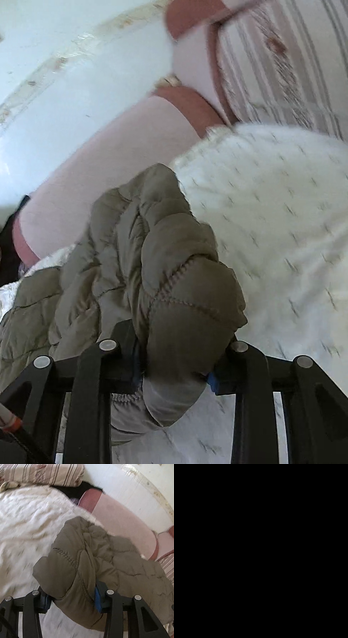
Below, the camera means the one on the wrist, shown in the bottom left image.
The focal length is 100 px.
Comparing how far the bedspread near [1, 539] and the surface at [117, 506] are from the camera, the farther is the surface at [117, 506].
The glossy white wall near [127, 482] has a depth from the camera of 608mm.
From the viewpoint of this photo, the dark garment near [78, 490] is 560mm away.
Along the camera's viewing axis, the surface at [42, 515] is 360mm out.
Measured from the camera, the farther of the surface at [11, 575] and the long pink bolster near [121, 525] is the long pink bolster near [121, 525].
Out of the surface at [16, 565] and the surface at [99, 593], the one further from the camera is the surface at [16, 565].
